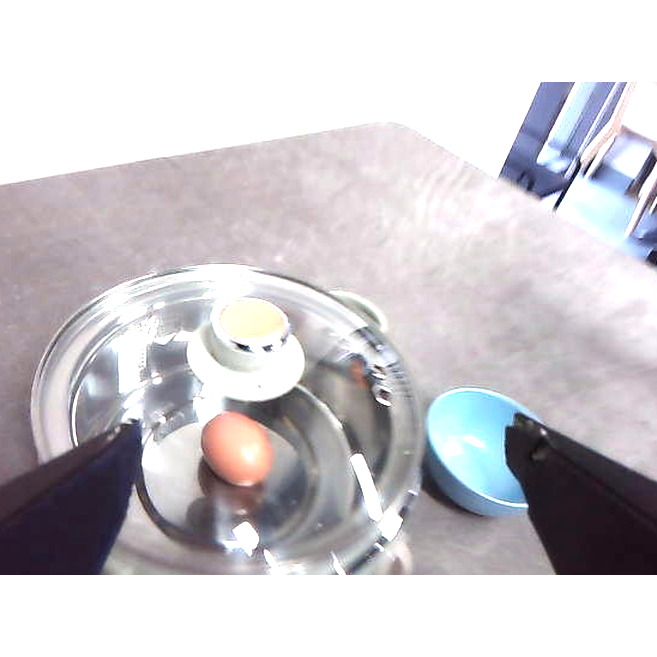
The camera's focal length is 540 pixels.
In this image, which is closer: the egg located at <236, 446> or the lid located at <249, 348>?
the lid
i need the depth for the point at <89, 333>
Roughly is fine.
approx. 36cm
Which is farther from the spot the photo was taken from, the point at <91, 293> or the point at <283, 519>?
the point at <91, 293>
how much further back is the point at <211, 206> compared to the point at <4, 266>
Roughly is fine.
approx. 16cm
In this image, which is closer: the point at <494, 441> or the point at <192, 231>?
the point at <494, 441>
